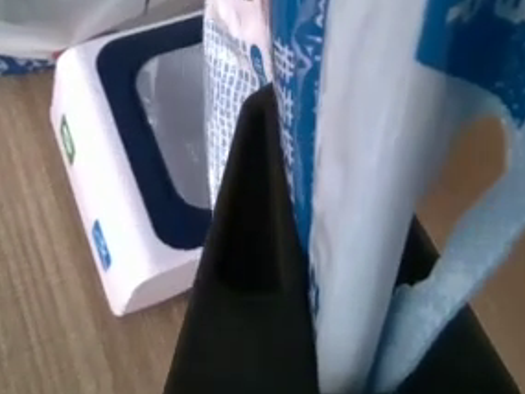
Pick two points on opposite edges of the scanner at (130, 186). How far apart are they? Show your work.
True span ≈ 10.1 cm
Opposite edges: (124, 31), (136, 311)
Span in pixels = √((136 - 124)² + (311 - 31)²) = 280 px
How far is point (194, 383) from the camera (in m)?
0.073
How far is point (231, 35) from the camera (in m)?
0.128
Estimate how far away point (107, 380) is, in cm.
22.1
